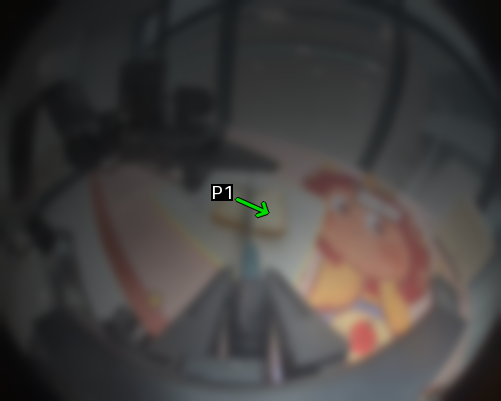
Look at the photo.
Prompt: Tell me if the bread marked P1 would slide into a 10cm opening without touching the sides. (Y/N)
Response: Y

